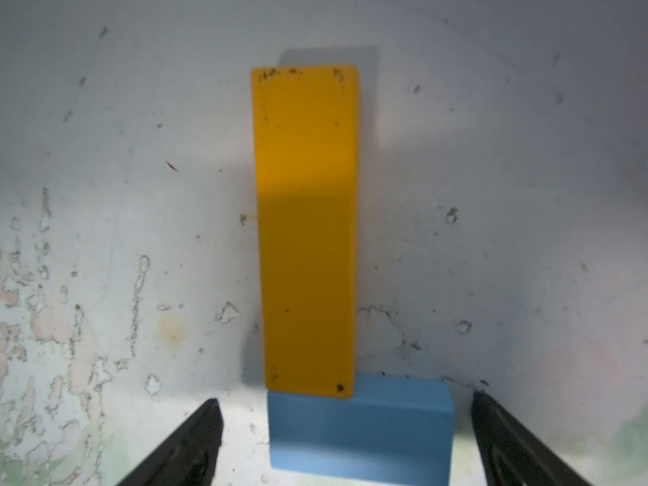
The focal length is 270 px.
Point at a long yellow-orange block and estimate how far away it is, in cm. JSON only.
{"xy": [305, 100], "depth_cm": 7.1}
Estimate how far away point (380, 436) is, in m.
0.087
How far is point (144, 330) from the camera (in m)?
0.112
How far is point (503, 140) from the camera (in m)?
0.081
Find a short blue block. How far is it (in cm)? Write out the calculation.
Pixel: (381, 436)
Opposite edges: (269, 419), (453, 435)
Apparent size = √((453 − 269)² + (435 − 419)²) = 185 px
Real size ≈ 5.8 cm
Depth = focal length × real size / apparent size = 270 × 5.8 / 185 = 8.5 cm
